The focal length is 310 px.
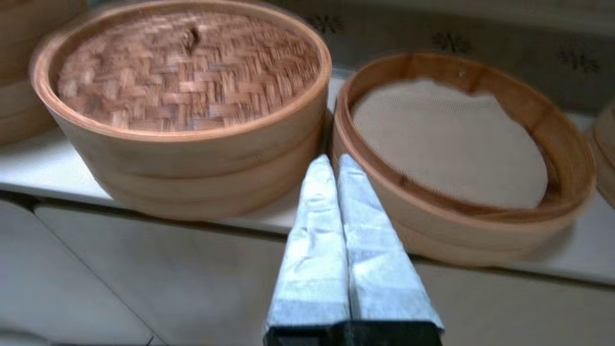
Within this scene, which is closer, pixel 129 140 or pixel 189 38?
pixel 129 140

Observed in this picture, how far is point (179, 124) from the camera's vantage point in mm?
240

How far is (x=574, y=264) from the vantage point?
306 mm

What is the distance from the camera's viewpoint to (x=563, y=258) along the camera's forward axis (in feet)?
1.013

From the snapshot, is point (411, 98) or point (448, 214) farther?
point (411, 98)

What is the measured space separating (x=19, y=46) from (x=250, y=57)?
9.32 inches

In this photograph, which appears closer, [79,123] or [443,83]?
[79,123]

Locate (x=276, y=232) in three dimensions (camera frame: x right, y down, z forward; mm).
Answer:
(-34, 63, 331)

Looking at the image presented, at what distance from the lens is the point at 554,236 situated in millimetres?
324

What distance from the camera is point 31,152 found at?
0.345 metres

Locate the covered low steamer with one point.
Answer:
(192, 163)

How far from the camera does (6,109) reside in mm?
329

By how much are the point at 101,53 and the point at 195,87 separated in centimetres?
11.6

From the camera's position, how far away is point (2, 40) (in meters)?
0.297

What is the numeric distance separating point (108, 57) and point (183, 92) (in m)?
0.099

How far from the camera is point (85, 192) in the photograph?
1.049ft

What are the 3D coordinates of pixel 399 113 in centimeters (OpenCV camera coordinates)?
(11.2, -7.5, 37.7)

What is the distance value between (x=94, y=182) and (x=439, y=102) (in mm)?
417
